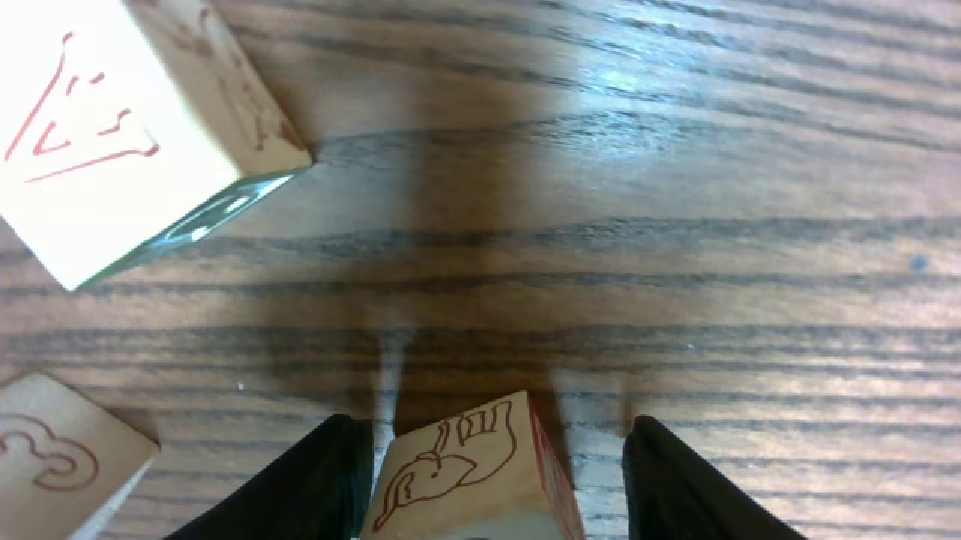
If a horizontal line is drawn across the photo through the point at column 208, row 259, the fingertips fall below it.
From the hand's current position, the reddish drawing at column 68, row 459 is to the left.
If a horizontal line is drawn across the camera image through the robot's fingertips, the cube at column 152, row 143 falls above it.
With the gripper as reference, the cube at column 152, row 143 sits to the left.
